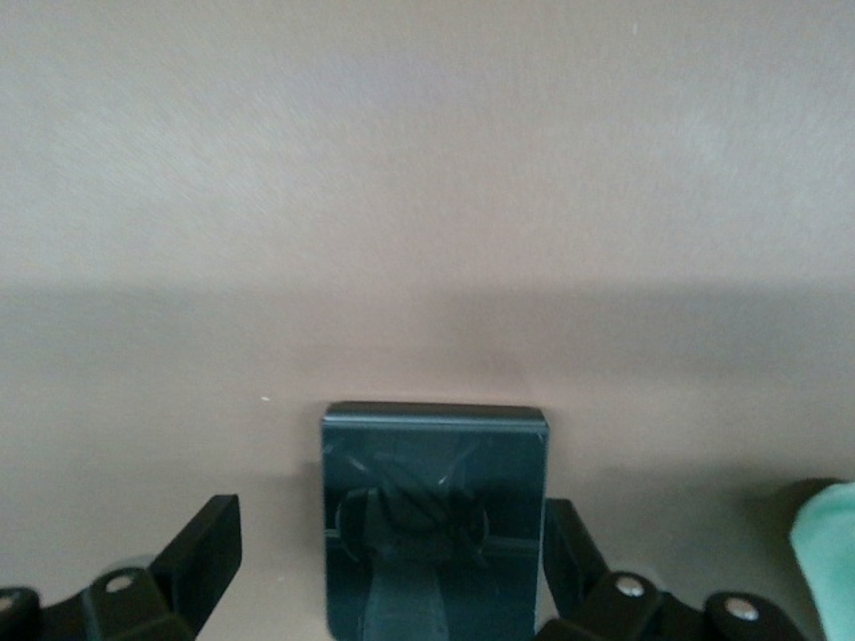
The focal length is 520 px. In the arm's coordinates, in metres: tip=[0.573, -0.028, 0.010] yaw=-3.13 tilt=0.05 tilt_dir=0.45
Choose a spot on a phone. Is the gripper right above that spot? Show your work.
Phone: at (434, 513)
Spot straight below the gripper: (396, 509)
Offset right in the picture ≈ 0.012 m
Offset up in the picture ≈ -0.001 m
Picture right, in the arm's axes = (cos(yaw), sin(yaw)) = (cos(-3.13), sin(-3.13)) = (-1.000, -0.012)
Picture up, in the arm's axes = (-sin(yaw), cos(yaw)) = (0.012, -1.000)
Move = offset right * picture right + offset up * picture up = 0.012 * (-1.000, -0.012) + (-0.001) * (0.012, -1.000) = (-0.012, 0.001) m
New position = tip + move = (0.573, -0.028) + (-0.012, 0.001) = (0.561, -0.027) m
Distance to move = sqrt((-0.012)^2 + 0.001^2) = 0.012 m
Lined up (within 0.02 m)? 0.012 < 0.02, so yes
